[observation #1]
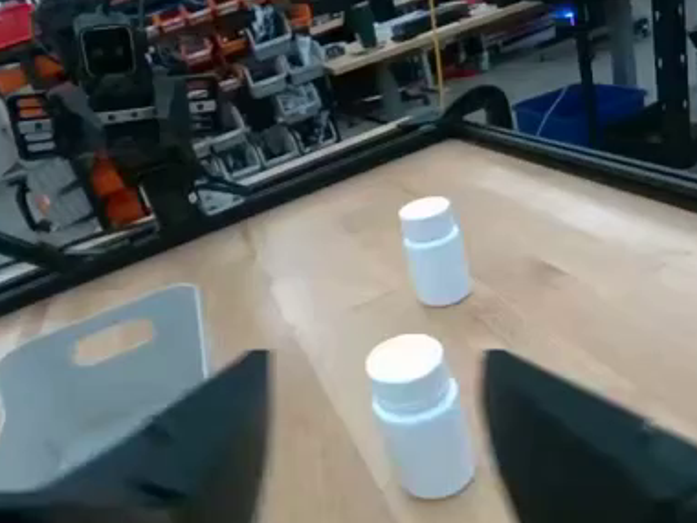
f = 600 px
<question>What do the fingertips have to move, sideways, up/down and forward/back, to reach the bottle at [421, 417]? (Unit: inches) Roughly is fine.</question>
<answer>right: 1 in / down: 4 in / forward: 5 in</answer>
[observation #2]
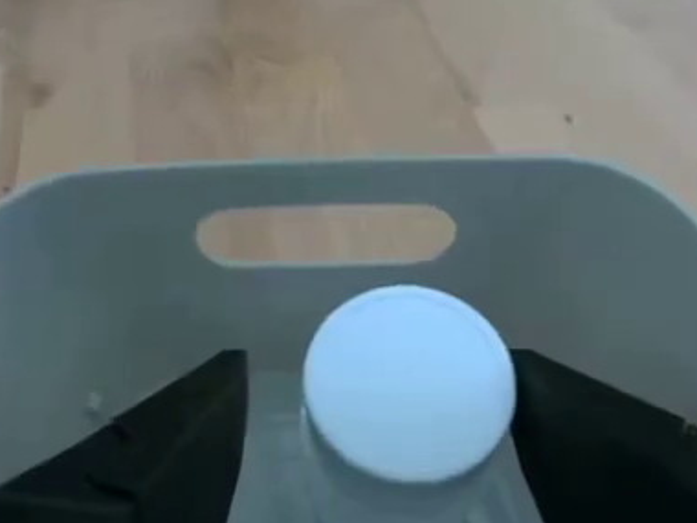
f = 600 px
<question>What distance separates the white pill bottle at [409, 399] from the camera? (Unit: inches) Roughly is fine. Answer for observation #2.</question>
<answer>4 in</answer>
